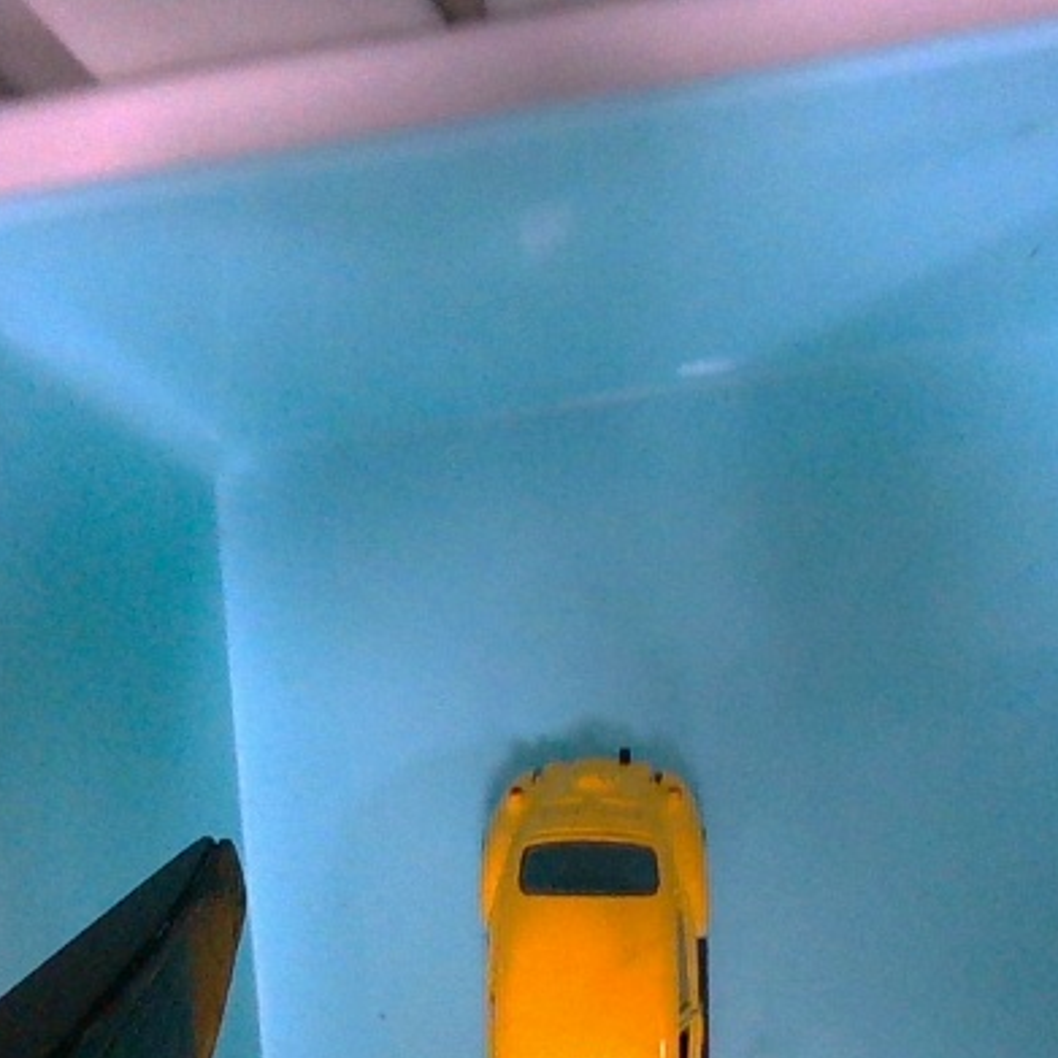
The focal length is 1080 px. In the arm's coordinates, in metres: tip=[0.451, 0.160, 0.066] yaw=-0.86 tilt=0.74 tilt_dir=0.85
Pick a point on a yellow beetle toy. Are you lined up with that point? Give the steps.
Yellow beetle toy: at (596, 1013)
Where the gripper would land if it went straight down: (666, 845)
Offset right in the picture ≈ -0.012 m
Offset up in the picture ≈ -0.029 m
Picture right, in the arm's axes = (cos(yaw), sin(yaw)) = (cos(-0.86), sin(-0.86)) = (0.652, -0.758)
Picture up, in the arm's axes = (-sin(yaw), cos(yaw)) = (0.758, 0.652)
Move = offset right × picture right + offset up × picture up = -0.012 × (0.652, -0.758) + (-0.029) × (0.758, 0.652) = (-0.030, -0.010) m
Target = tip + move = (0.451, 0.160) + (-0.030, -0.010) = (0.421, 0.150) m
Length of the move = √((-0.030)² + (-0.010)²) = 0.032 m
Lined up (within 0.02 m)? 0.032 ≥ 0.02, so no
